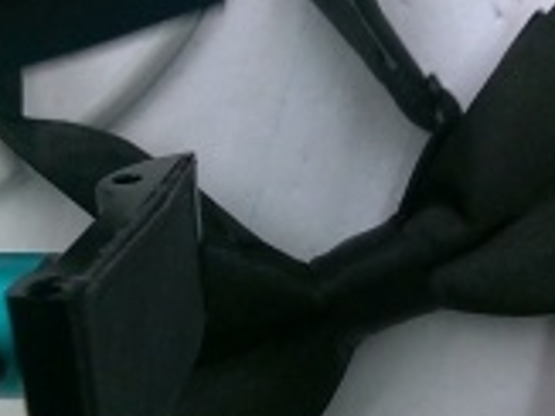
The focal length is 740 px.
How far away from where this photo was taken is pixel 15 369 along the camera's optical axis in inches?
3.04

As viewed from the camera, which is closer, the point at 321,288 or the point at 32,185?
the point at 321,288

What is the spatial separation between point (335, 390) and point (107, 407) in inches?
2.15

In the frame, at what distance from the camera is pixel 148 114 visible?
0.14 meters

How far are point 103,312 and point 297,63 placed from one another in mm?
76

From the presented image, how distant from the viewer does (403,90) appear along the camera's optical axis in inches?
4.76

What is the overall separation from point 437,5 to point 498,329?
0.06 metres

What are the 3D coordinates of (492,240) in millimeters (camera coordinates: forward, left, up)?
(111, -33, -5)

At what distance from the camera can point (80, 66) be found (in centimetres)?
14.2

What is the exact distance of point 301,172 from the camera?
0.435ft

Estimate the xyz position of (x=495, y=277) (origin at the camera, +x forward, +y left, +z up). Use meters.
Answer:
(0.110, -0.033, -0.011)

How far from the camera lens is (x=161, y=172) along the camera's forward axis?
0.10 meters

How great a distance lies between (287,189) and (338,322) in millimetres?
29

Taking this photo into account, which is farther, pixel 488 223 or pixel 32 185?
pixel 32 185

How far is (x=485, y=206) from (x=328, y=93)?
0.04 m

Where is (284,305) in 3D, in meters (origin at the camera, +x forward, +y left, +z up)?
(0.113, -0.001, -0.014)

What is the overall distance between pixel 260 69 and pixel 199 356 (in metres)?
0.05

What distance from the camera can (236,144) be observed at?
0.14 m

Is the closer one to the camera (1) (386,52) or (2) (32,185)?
(1) (386,52)

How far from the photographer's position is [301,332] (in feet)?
0.38

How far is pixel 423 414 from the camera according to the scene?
0.404 feet
